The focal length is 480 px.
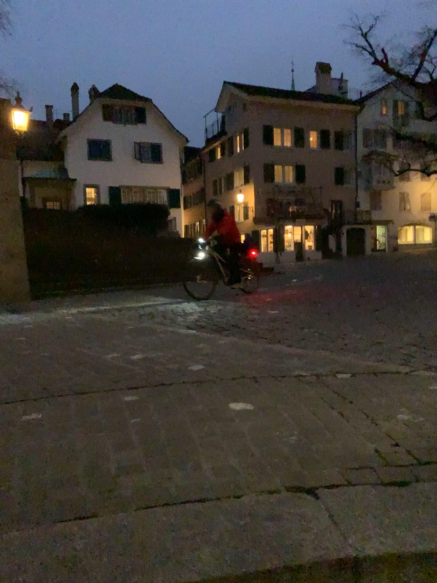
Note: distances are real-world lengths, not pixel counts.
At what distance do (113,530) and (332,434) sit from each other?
901mm

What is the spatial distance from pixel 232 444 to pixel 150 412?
556 millimetres

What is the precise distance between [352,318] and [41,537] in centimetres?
397

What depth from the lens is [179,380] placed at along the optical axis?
9.12 feet

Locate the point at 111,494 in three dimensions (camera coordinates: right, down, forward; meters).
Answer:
(-0.29, 0.57, 1.33)

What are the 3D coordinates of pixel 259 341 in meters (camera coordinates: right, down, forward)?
(0.34, 0.46, 3.94)

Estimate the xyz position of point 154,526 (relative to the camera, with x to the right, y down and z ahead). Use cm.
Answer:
(-15, 58, 116)

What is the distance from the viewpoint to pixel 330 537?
43.7 inches

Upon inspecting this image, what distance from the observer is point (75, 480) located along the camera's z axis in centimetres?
142

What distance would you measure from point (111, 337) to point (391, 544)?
354 cm

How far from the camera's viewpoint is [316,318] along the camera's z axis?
15.7 feet

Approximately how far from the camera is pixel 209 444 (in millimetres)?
1695

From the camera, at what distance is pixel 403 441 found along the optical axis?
1.66m

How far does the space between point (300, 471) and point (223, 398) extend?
91 cm

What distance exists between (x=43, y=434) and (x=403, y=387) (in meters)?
1.68

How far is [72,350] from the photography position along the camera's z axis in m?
3.79

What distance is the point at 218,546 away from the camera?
108 cm

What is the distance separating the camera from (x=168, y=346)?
12.7 feet
